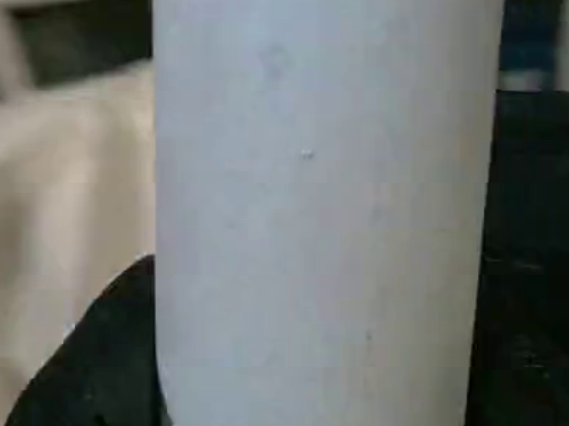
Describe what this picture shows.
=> A pale, upright, column-like object fills the middle of the view, with dark shapes on both sides and a blurry cream area on the left.
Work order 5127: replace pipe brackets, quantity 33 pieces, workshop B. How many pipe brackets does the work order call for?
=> 33 pieces
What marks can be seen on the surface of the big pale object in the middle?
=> It is mostly plain, with a few small specks and faint smudges.
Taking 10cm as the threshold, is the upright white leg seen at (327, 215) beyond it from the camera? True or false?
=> False.
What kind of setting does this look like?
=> A blurry indoor space
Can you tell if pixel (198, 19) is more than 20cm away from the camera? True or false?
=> False.
